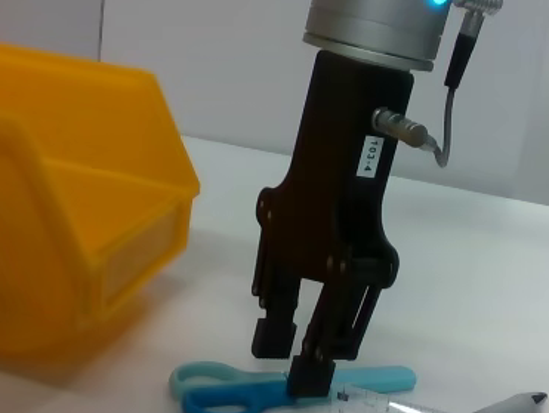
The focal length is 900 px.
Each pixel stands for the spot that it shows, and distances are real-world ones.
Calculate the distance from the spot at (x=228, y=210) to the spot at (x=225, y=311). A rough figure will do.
175 millimeters
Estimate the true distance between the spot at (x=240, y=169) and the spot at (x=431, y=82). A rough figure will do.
187 millimeters
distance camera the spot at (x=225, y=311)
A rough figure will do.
504 millimeters
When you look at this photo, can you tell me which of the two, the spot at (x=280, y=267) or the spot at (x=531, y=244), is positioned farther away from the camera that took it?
the spot at (x=531, y=244)
